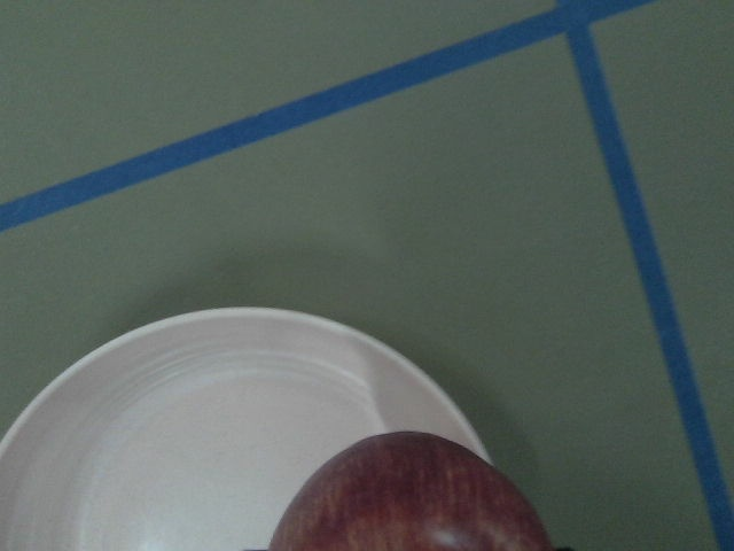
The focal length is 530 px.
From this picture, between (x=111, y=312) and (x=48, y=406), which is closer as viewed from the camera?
(x=48, y=406)

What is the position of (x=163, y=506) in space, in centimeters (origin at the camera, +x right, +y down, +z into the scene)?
(-8.0, 9.0, 21.0)

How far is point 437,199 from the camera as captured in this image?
8.46 inches

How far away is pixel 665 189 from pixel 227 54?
186mm

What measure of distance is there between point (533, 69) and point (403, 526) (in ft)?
0.582

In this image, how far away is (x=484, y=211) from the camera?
0.706 feet

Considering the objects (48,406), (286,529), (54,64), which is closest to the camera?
(286,529)

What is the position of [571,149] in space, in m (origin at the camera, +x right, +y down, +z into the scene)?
(0.083, -0.052, 0.215)

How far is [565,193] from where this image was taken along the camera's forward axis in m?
0.216

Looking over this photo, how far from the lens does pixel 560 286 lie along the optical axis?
0.216m

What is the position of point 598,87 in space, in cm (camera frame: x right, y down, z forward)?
(9.4, -7.7, 21.5)

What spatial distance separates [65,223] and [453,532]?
0.605 ft

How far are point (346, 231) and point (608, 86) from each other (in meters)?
0.121

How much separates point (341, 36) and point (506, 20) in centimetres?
6.7

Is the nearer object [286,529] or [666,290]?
[286,529]

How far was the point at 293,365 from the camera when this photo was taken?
0.203m

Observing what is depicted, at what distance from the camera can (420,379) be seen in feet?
0.622

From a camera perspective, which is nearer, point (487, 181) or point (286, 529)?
point (286, 529)

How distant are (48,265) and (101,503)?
96mm

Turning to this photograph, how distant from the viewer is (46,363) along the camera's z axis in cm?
21.4

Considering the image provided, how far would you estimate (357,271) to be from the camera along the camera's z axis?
215mm

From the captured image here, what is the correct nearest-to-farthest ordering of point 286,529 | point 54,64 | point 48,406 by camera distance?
point 286,529, point 48,406, point 54,64

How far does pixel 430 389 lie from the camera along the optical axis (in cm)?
19.0
